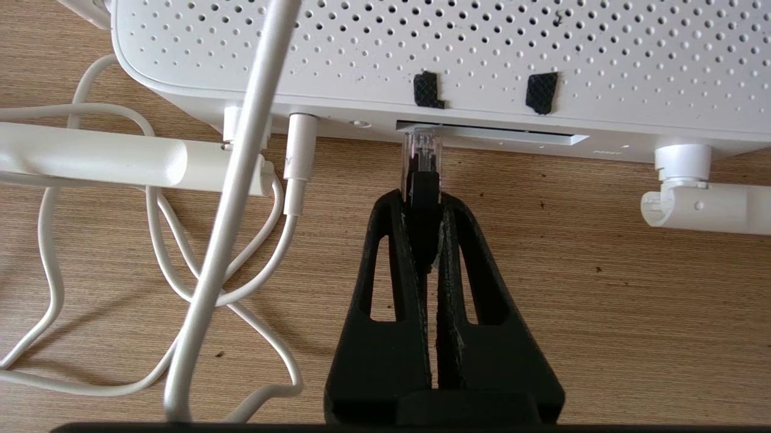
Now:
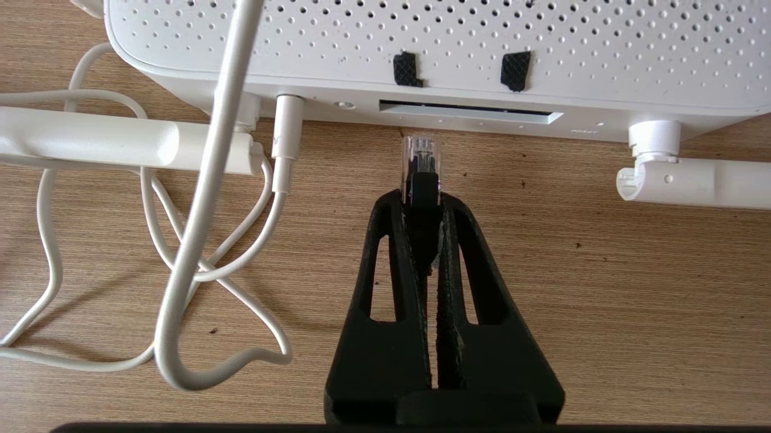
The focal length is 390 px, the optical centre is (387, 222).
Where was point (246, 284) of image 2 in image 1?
[254, 306]
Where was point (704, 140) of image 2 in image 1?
[730, 161]
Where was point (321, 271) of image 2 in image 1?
[332, 293]
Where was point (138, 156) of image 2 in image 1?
[145, 175]
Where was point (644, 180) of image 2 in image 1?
[673, 207]
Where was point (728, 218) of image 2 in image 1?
[754, 242]
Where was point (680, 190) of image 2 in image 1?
[710, 217]
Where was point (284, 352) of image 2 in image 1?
[294, 379]
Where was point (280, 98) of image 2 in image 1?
[293, 117]
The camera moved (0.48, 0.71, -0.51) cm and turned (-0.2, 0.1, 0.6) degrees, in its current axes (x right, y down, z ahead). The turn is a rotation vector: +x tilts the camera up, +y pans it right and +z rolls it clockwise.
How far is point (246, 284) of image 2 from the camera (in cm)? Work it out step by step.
In image 1: (254, 306)
Lens distortion: small
Without the rotation = (254, 306) rotated by (0.2, -0.1, -0.6) degrees = (254, 306)
Disparity in y = 306 − 284 = 22 px
Pixels from centre = 306 − 222 = 84 px
Depth = (focal length × move down − pixels from centre × move ahead) / disparity = (390 × 0.71 − 84 × (-0.51)) / 22 = (276.9 − (-42.84)) / 22 = 319.74 / 22 = 14.5 cm
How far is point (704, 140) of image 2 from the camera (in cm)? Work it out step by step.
In image 1: (730, 161)
Lens distortion: small
Without the rotation = (730, 161) rotated by (0.2, -0.1, -0.6) degrees = (728, 156)
Disparity in x = 728 − 704 = 24 px
Pixels from centre = 728 − 387 = 341 px
Depth = (focal length × move right − pixels from centre × move ahead) / disparity = (390 × 0.48 − 341 × (-0.51)) / 24 = (187.2 − (-173.91)) / 24 = 361.11 / 24 = 15.0 cm
